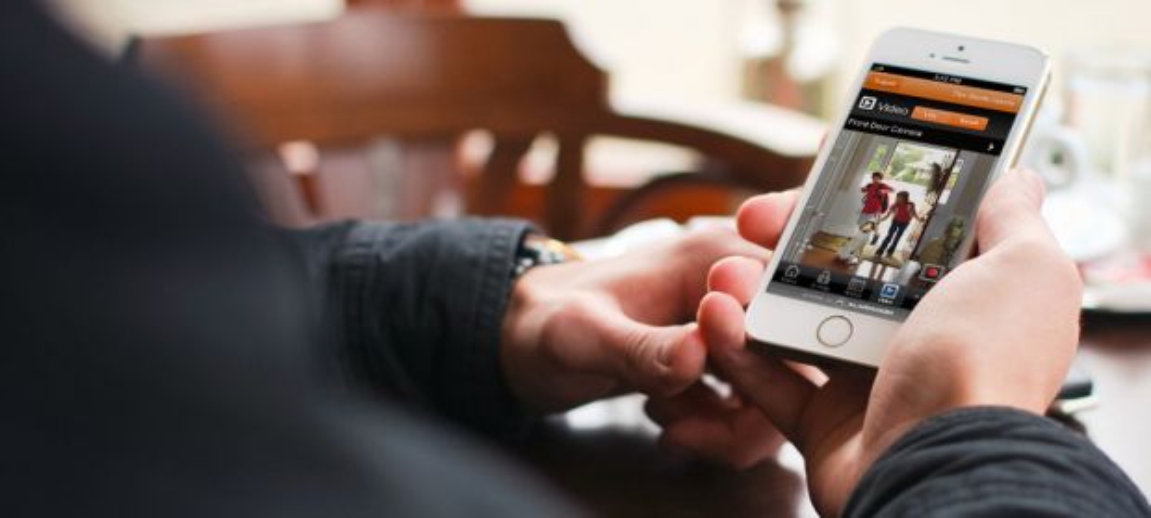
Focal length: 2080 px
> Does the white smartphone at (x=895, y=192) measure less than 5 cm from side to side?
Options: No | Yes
No
